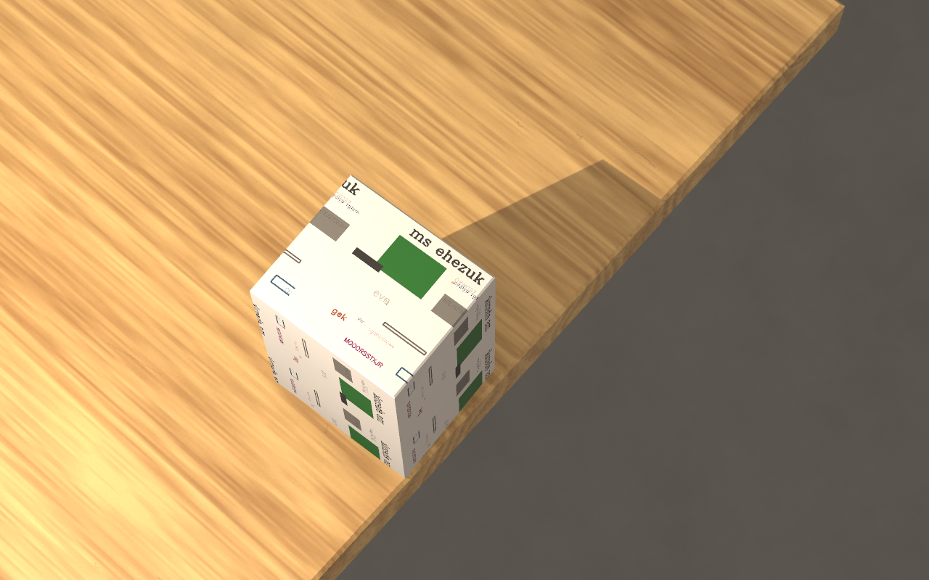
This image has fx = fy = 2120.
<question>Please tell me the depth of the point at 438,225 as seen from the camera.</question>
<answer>approximately 39.8 inches</answer>
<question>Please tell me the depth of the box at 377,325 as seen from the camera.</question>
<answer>approximately 34.3 inches</answer>
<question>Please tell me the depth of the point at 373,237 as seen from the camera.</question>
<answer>approximately 34.8 inches</answer>
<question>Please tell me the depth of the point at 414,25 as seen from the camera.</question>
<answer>approximately 41.4 inches</answer>
